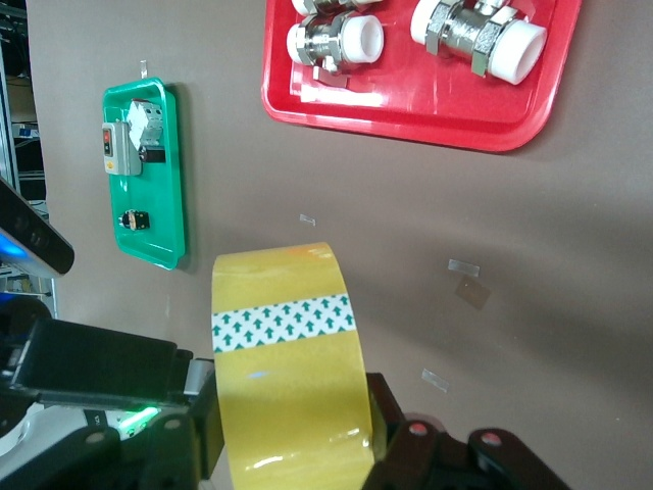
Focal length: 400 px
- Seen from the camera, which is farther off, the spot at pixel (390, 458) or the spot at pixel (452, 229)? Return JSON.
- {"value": "spot at pixel (452, 229)"}
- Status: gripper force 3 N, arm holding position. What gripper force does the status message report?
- 3 N
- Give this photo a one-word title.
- Tape
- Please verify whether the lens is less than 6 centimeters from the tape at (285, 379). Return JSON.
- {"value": false}
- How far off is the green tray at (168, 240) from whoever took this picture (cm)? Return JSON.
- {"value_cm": 76.0}
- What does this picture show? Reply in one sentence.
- A roll of yellow tape is held in a black gripper above a grey-brown surface with a red tray and a green tray on it.
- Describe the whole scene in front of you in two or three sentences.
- Your black gripper is holding a roll of yellow tape with a white strip patterned with green arrows. Beyond it, a red tray holds metal fittings with white ends, and a smaller green tray holds a few small parts, including a grey box with a red switch. A few small pieces of clear tape are stuck to the grey-brown surface.
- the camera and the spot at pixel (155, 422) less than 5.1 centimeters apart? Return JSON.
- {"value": false}
